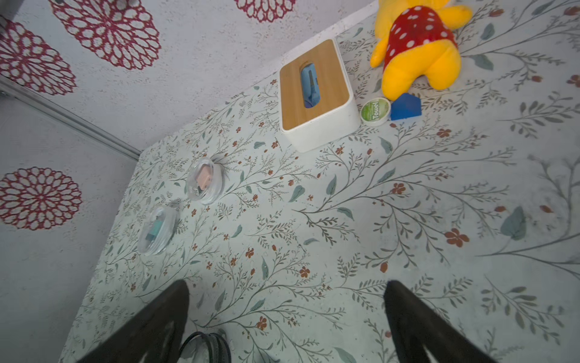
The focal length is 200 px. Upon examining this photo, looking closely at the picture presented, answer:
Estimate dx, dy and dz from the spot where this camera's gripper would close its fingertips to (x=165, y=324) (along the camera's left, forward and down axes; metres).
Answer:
(0.048, -0.017, 0.002)

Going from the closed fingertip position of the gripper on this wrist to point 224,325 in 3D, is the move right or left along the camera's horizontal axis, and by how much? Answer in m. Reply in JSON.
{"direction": "left", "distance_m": 0.096}

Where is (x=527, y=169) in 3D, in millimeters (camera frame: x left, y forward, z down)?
(-254, 214, -8)

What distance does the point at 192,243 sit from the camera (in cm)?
42.3

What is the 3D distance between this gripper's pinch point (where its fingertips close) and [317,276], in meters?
0.195

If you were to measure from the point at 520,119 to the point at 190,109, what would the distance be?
0.759 meters

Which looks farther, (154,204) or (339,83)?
(154,204)

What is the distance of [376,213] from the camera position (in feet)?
0.883

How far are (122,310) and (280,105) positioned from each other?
21.04 inches

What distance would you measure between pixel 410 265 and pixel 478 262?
60 millimetres

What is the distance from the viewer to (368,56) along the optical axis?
1.309ft

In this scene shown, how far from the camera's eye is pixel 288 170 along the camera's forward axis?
37.8cm

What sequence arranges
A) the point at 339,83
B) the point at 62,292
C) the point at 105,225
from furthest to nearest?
1. the point at 105,225
2. the point at 62,292
3. the point at 339,83

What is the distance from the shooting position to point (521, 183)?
211mm

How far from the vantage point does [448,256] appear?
0.215 metres

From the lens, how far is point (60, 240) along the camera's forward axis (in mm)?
591

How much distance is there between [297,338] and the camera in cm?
25.2

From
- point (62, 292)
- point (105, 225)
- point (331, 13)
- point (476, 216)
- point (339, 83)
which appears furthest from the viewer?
point (105, 225)

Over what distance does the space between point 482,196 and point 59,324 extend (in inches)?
37.79

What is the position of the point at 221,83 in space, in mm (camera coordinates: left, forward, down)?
(197, 610, -266)

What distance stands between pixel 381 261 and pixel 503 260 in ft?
0.355

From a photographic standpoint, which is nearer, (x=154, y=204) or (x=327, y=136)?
(x=327, y=136)

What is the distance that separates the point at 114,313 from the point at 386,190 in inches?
24.34

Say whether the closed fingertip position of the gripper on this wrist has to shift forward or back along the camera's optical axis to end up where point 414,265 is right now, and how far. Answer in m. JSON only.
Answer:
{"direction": "forward", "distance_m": 0.131}

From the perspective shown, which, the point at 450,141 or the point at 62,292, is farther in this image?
the point at 62,292

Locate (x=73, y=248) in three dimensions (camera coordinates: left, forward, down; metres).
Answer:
(0.646, 0.610, 0.198)

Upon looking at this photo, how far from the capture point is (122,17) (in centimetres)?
46.7
